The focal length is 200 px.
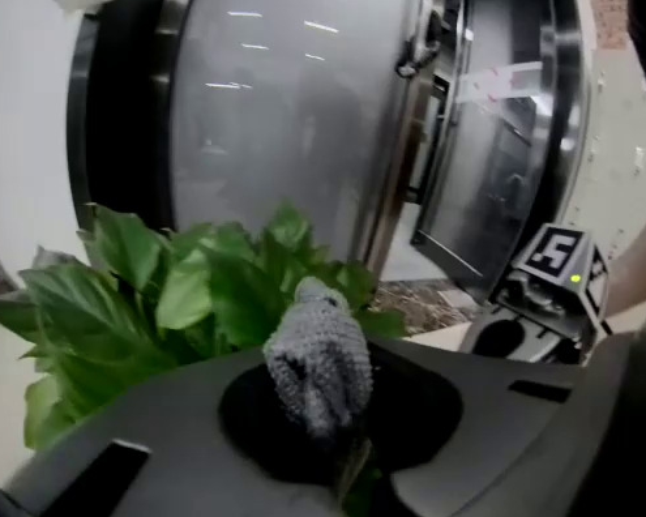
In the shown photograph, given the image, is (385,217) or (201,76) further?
(385,217)

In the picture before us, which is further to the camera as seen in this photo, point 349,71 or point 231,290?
point 349,71

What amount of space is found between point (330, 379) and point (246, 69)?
57.0 cm

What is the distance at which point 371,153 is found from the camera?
1.692 feet

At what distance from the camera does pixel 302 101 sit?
1.298ft

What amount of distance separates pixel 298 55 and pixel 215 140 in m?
0.29

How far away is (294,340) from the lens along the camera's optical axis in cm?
7.2

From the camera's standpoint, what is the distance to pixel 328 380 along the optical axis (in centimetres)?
7.0

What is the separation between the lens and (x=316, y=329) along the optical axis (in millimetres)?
73

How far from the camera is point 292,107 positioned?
40.2 centimetres

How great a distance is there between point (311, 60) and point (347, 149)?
9.85 inches

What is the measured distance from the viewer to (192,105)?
339 millimetres

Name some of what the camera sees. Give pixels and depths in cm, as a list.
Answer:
- grey knitted cloth (319, 360): 6.8 cm

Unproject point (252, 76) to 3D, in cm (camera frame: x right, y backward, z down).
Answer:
(-16.5, -33.3, -42.2)

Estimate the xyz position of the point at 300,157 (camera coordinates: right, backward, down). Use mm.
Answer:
(-59, -483, -270)

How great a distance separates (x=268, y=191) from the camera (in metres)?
0.52

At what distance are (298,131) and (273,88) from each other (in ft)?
0.41
